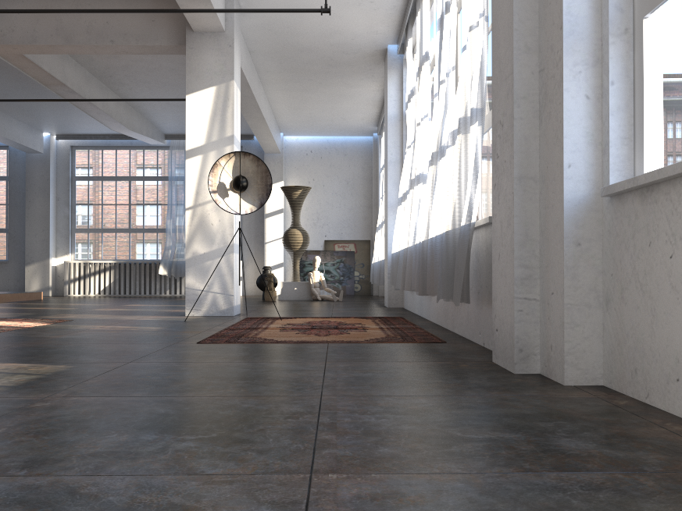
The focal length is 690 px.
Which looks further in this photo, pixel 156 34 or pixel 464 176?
pixel 156 34

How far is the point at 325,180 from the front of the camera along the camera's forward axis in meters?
17.4

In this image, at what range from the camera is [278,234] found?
16985 millimetres

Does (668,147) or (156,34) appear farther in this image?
(156,34)

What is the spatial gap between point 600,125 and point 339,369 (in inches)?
67.8

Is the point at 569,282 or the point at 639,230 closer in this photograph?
the point at 639,230

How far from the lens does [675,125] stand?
2636mm

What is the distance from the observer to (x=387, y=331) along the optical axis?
232 inches

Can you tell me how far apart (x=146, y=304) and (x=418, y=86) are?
6300mm

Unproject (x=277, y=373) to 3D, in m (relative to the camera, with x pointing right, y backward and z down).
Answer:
(-0.31, -3.44, 0.59)

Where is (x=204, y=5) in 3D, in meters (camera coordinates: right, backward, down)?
(-1.51, -7.69, -2.75)

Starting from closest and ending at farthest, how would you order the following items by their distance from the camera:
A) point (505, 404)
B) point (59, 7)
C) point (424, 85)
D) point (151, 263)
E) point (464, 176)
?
point (505, 404) → point (464, 176) → point (424, 85) → point (59, 7) → point (151, 263)

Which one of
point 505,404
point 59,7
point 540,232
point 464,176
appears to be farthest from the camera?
point 59,7

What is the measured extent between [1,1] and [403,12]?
5.06m

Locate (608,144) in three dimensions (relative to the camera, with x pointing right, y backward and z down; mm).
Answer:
(1156, -2984, -478)

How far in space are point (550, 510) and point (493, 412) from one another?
103 centimetres

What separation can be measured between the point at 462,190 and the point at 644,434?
9.44ft

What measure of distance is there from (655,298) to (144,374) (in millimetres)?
2349

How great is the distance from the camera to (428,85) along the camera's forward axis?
7.59 m

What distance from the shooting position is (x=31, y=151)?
16.7 m

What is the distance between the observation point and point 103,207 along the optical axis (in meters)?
17.3

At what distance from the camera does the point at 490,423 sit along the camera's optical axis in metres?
2.26

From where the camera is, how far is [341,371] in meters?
3.49
